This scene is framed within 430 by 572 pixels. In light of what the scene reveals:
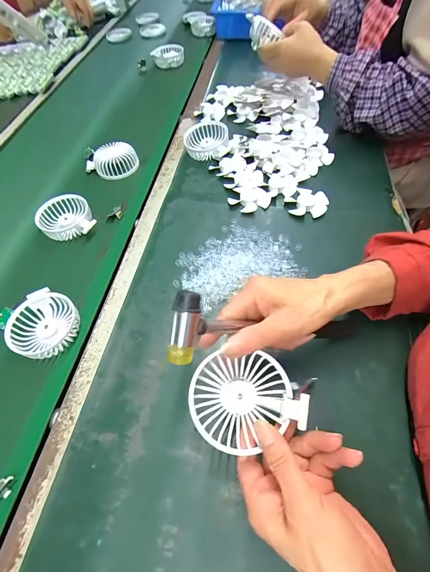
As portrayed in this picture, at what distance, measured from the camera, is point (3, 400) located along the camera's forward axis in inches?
15.23

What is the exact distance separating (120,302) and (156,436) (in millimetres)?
189

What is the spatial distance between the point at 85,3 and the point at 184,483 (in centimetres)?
140.7

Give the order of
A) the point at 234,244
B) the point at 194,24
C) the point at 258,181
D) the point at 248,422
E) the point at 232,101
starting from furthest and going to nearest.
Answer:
the point at 194,24, the point at 232,101, the point at 258,181, the point at 234,244, the point at 248,422

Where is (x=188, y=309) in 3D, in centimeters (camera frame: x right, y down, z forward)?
(-2.1, 1.9, 23.5)

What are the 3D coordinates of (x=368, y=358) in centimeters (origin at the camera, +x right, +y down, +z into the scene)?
(18.3, 8.7, 35.0)

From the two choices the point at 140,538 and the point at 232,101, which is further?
the point at 232,101

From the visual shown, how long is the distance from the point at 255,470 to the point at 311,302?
0.152m

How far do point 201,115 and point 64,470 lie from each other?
2.332ft

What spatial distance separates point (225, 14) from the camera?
85.7 centimetres

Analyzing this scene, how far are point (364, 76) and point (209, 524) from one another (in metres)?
0.698

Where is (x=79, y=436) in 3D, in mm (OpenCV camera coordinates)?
(-150, 167, 325)

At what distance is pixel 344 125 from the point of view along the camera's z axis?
594 mm

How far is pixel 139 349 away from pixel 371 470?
0.288 m

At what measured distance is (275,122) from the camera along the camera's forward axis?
2.079 ft

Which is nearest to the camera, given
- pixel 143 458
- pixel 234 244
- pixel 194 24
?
pixel 143 458

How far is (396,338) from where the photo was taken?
0.364 m

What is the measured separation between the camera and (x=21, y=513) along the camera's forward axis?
29.6cm

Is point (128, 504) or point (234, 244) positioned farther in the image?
point (234, 244)

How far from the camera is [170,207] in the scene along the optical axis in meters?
0.513

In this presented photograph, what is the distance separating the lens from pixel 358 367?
348mm

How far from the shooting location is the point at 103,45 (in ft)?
3.320

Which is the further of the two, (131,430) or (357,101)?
(357,101)
